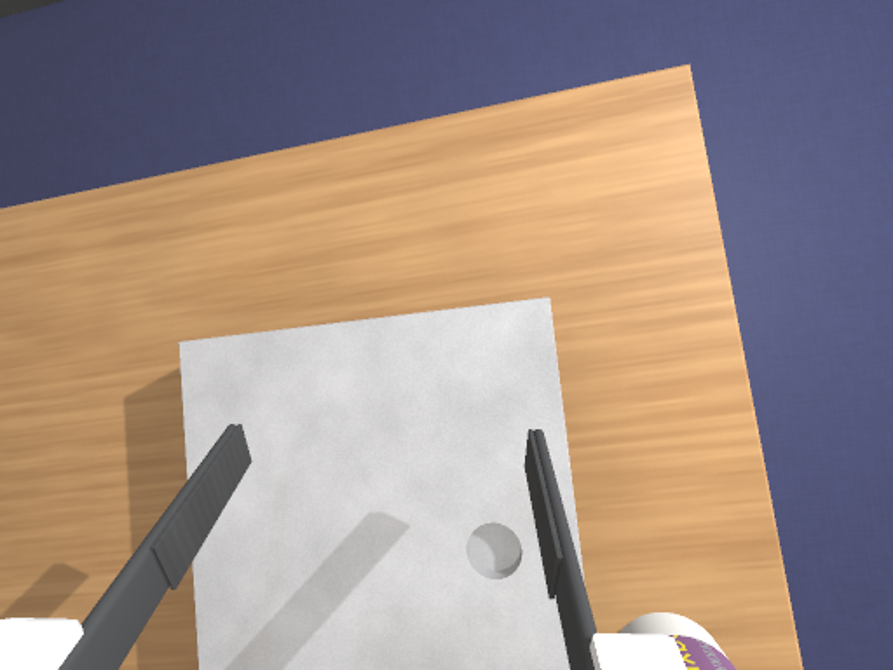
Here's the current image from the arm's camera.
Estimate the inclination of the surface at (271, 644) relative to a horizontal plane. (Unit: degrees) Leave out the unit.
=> 0
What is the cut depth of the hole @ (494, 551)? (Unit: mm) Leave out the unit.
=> 7
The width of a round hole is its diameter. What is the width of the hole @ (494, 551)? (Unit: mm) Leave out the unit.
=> 20
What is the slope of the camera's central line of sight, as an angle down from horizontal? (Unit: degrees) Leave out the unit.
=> 82
